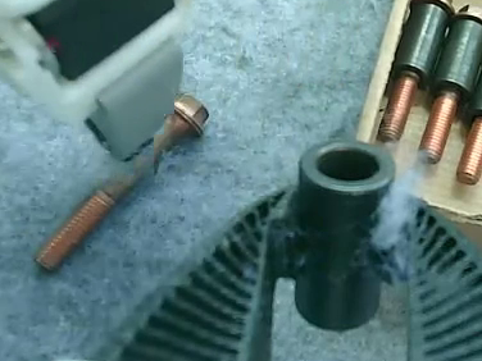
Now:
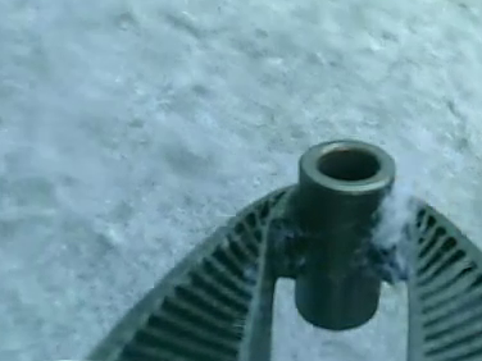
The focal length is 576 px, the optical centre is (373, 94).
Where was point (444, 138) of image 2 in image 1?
[226, 58]
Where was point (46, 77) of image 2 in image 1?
out of view
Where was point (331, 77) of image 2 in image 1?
hidden
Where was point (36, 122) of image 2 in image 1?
out of view
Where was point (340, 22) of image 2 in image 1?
out of view
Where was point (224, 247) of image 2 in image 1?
on the gripper
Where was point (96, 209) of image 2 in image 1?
out of view
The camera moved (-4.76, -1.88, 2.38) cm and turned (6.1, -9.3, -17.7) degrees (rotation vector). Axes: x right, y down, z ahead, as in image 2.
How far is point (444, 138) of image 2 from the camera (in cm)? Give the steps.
Match in image 1: (226, 58)
Lens distortion: small
Corrected for the turn = (226, 58) rotated by (-6.1, 9.3, 17.7) degrees = (329, 91)
Disparity in x = 329 - 444 = -115 px
Pixels from centre = 329 - 373 = -44 px
Depth = (focal length * move right - pixels from centre * move ahead) / disparity = (576 * (-4.76) - (-44) * 2.38) / (-115) = (-2741.76 - (-104.72)) / (-115) = -2637.04 / (-115) = 22.9 cm
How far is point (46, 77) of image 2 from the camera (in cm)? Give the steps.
Match in image 1: out of view, so can't triangulate
Depth by eye ≈ 21.6 cm
